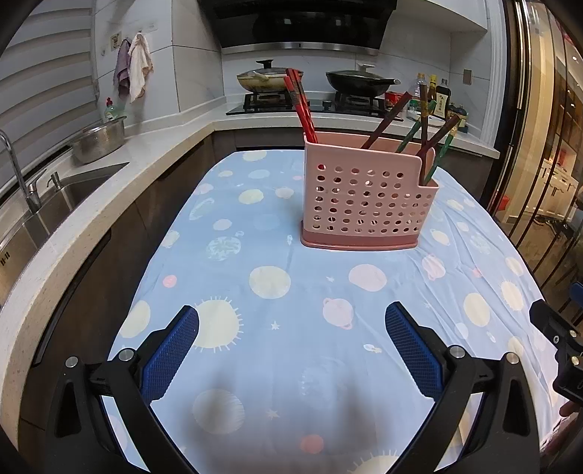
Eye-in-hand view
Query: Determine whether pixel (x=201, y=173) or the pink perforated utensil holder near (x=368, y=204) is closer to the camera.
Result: pink perforated utensil holder near (x=368, y=204)
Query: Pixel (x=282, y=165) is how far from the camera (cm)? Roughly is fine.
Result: 52
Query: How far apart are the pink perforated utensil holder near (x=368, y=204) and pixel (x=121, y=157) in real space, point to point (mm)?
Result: 696
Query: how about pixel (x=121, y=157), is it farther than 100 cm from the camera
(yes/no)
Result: No.
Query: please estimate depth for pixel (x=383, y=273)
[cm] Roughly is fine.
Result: 28
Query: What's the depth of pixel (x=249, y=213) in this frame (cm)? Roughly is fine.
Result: 38
